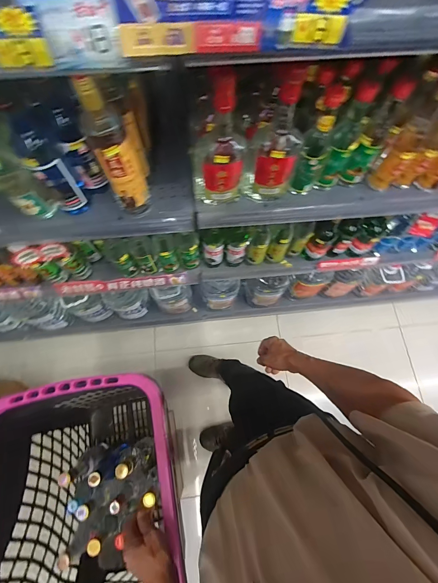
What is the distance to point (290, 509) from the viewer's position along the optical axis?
0.24m

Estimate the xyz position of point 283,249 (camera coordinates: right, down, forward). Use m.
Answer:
(0.200, -0.129, 0.865)

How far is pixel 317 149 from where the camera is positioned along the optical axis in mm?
519

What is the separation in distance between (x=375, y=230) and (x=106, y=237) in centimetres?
76.0

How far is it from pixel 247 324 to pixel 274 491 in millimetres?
1090

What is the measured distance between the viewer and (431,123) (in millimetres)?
502

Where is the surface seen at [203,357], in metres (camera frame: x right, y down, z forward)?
(-0.067, 0.293, 1.251)

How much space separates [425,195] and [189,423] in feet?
3.89

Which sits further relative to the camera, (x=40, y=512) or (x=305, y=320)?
(x=305, y=320)

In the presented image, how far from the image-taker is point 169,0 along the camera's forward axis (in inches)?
10.36

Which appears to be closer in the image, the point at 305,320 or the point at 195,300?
the point at 195,300

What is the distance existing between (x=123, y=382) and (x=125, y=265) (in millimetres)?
365

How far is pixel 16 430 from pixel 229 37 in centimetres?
82.1

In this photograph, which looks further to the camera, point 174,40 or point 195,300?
point 195,300

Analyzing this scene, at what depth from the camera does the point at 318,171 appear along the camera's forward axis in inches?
21.92

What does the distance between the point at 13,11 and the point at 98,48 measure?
0.07m

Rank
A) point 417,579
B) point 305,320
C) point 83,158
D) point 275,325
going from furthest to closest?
point 305,320 → point 275,325 → point 83,158 → point 417,579

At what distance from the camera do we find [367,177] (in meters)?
0.61

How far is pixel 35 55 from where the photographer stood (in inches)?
11.32

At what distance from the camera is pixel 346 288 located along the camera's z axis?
1222mm

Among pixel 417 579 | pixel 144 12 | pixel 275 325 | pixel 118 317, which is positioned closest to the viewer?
pixel 417 579

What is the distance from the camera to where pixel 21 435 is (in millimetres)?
646

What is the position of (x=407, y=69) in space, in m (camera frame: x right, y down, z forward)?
(0.319, -0.376, 0.476)
